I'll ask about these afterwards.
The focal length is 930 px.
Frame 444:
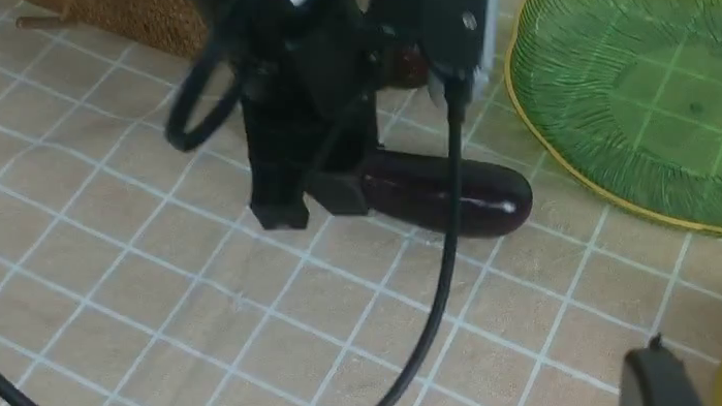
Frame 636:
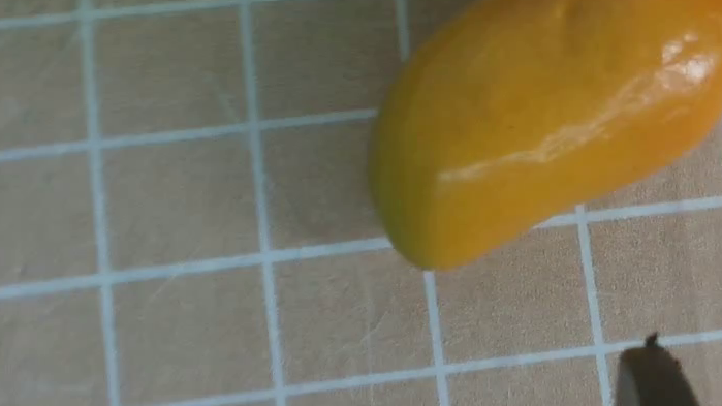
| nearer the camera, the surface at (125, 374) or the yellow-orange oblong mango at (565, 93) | the yellow-orange oblong mango at (565, 93) |
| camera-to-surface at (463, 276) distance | 11 inches |
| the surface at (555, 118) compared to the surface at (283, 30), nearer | the surface at (555, 118) |
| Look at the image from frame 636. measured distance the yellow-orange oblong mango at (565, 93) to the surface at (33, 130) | 6 inches |
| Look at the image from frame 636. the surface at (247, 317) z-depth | 11 inches |
